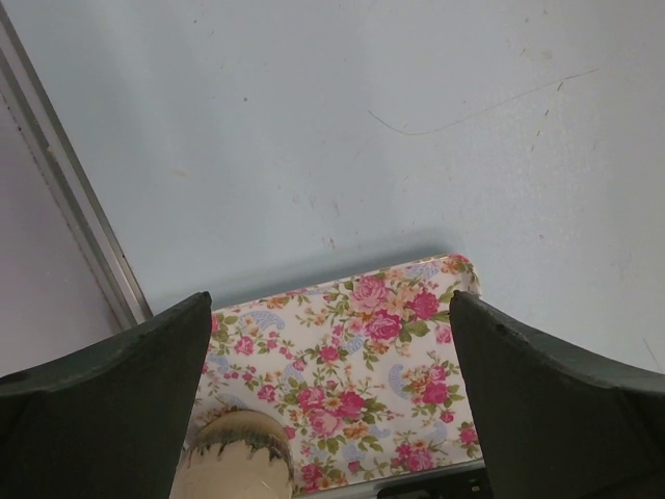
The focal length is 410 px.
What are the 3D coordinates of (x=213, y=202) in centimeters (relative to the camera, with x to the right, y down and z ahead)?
(-9.8, -4.1, 32.6)

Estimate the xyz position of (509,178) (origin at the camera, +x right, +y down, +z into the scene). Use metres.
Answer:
(0.134, -0.058, 0.313)

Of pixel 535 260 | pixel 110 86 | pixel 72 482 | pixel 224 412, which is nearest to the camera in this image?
pixel 72 482

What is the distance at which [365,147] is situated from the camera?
30.8 centimetres

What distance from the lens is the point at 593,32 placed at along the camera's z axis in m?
0.278

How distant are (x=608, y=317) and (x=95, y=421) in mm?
395

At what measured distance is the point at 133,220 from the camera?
332 mm

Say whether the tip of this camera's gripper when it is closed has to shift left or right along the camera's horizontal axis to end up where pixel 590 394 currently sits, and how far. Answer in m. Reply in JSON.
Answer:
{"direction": "right", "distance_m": 0.044}

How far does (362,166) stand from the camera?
1.028ft

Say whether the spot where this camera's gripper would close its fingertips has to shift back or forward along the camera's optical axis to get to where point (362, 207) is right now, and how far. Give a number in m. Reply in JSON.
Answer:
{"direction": "forward", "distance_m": 0.175}

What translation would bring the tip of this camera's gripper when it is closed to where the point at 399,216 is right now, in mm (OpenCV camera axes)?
(53, -47, 177)

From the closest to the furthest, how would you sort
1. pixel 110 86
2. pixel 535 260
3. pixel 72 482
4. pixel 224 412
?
pixel 72 482 < pixel 110 86 < pixel 535 260 < pixel 224 412

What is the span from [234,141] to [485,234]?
0.695 feet

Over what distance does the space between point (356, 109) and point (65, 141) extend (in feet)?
0.750

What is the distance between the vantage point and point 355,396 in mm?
380

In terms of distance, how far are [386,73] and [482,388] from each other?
0.242 meters

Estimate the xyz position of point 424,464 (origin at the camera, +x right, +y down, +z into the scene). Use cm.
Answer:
(8.6, 20.6, 39.4)

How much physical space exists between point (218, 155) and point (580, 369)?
0.951 feet

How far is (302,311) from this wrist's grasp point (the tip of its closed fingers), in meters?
0.208

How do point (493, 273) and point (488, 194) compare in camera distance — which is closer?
point (488, 194)

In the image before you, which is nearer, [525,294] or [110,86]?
[110,86]

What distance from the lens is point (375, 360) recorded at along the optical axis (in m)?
0.367

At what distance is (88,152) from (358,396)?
12.19 inches

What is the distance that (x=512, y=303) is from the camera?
349 mm

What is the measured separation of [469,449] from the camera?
0.390m

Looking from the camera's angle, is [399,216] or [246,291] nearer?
[399,216]

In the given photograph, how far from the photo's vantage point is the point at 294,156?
312 mm
